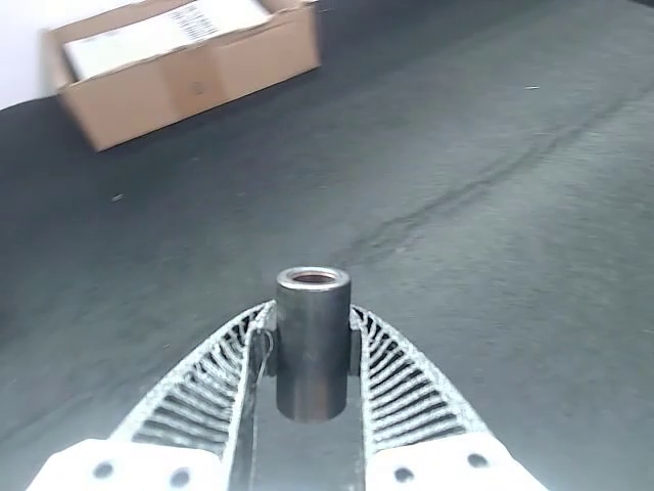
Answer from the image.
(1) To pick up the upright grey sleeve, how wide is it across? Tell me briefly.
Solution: I'd estimate 0.8 in.
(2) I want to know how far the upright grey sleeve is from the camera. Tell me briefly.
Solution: About 4.5 in from the camera.
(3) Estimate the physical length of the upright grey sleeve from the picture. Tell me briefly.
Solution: 1.6 in.
